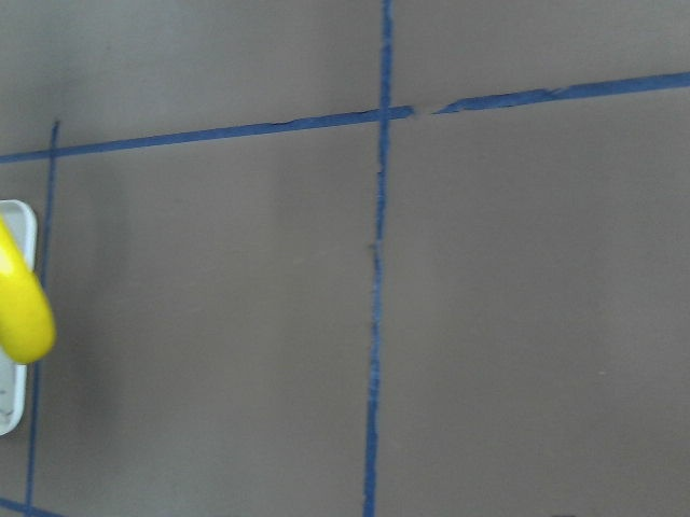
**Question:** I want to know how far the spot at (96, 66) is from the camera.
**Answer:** 0.554 metres

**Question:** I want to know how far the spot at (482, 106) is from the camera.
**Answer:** 0.382 metres

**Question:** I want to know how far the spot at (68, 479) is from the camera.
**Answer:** 0.532 metres

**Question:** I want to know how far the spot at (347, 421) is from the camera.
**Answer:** 0.410 metres

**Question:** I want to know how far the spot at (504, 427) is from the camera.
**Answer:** 0.363 metres

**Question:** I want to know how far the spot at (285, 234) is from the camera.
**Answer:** 0.444 metres

